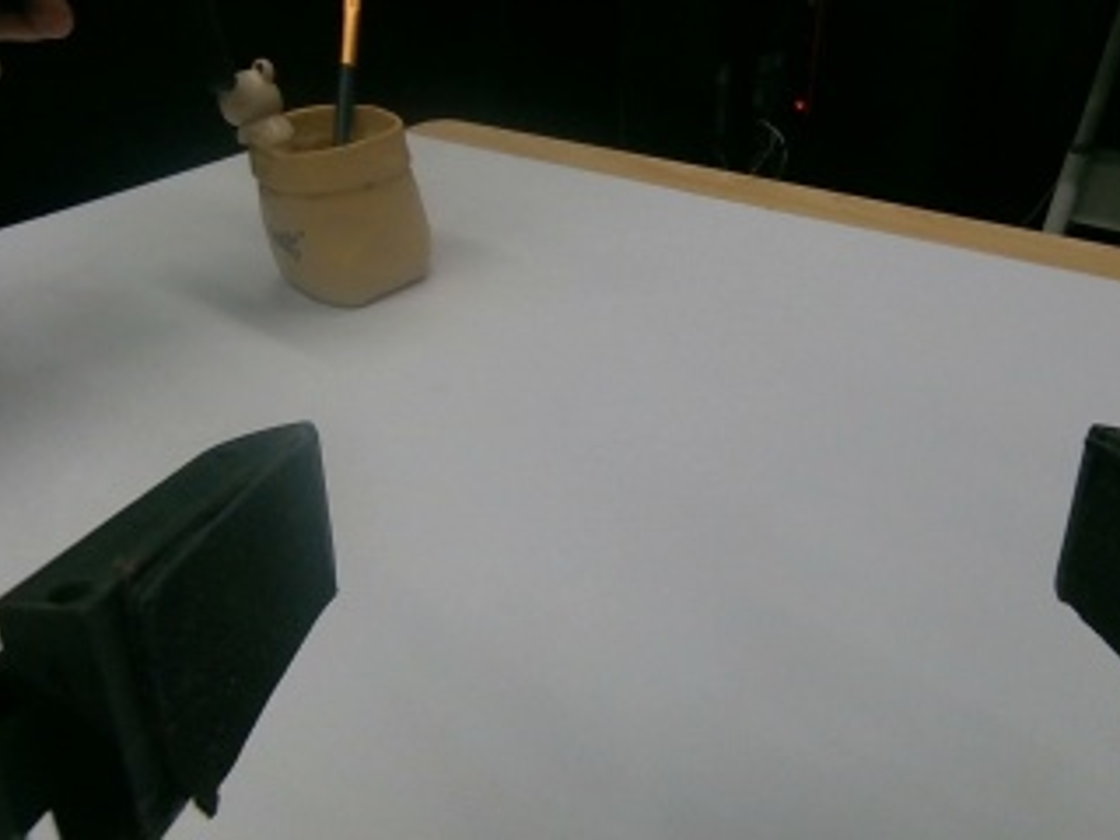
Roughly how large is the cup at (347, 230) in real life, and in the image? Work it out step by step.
Real size ≈ 10.4 cm
Edge pixels: (315, 105), (366, 302)
Size in pixels = √((366 - 315)² + (302 - 105)²) = 203 px
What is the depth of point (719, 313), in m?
0.35
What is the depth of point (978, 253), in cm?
38.7
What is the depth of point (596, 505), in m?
0.25
